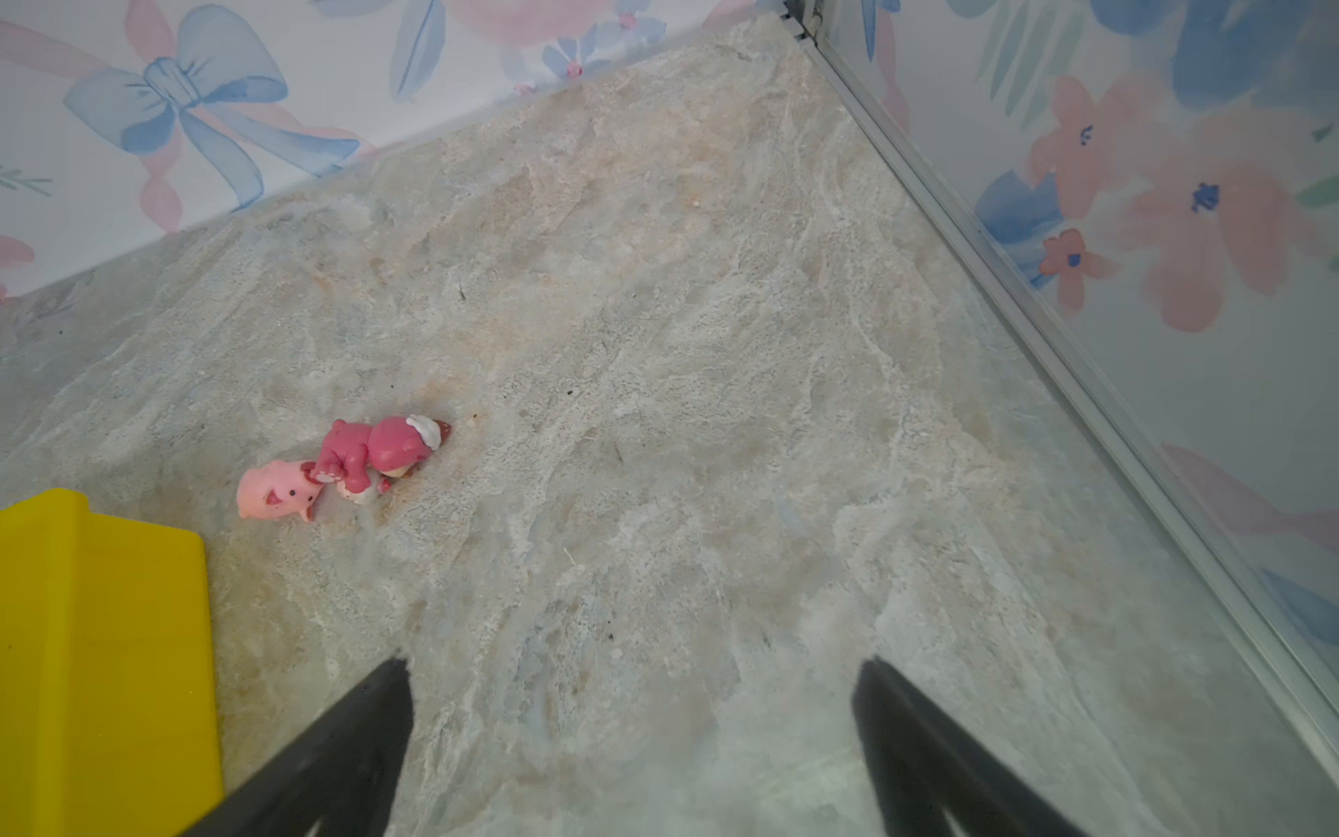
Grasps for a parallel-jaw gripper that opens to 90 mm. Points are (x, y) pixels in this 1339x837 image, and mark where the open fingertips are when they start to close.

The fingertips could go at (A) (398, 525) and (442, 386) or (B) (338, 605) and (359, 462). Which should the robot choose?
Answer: A

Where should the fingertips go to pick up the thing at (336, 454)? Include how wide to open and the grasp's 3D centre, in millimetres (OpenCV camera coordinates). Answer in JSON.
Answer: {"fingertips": [[387, 522], [400, 407]], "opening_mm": 67, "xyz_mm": [-145, 26, 282]}

